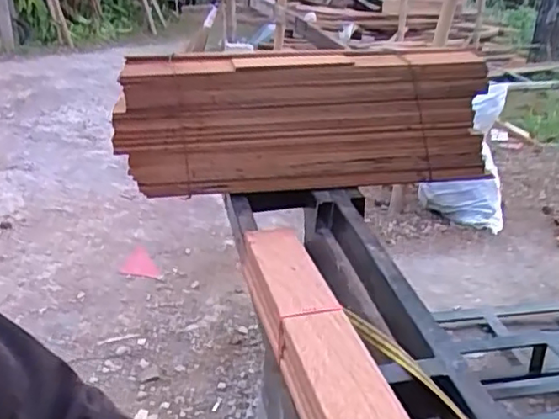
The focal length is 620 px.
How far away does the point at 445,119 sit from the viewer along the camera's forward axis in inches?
43.57

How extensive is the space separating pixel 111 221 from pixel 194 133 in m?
1.610

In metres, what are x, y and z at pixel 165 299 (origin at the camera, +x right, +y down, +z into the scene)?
(-0.362, 0.284, 1.979)

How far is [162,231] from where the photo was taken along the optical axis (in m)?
2.445

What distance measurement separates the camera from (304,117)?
105.5 centimetres

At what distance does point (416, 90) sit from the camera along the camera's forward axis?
109.1 centimetres

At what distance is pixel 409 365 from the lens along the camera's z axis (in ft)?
2.166

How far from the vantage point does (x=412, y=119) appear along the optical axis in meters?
1.092

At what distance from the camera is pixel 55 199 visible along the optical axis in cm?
266.0

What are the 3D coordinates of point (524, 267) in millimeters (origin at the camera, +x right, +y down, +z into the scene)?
(952, 228, 2414)

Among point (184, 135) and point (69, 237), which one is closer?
point (184, 135)

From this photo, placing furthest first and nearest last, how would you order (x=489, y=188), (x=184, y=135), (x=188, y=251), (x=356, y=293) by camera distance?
(x=489, y=188) → (x=188, y=251) → (x=184, y=135) → (x=356, y=293)

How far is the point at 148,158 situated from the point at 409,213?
185.9cm

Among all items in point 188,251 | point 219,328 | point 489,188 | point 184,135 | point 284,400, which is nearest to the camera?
point 184,135

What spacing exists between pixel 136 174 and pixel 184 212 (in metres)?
1.488

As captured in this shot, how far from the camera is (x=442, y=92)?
43.10 inches

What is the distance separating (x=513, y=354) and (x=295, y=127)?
1.038 metres

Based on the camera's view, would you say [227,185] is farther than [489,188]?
No

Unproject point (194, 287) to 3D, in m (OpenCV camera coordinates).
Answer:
(-0.279, 0.254, 2.032)

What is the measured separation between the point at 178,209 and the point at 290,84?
1.562 m

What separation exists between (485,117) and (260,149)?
1.718 meters

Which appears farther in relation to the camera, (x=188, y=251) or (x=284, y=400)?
(x=188, y=251)

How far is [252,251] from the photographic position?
2.486 ft
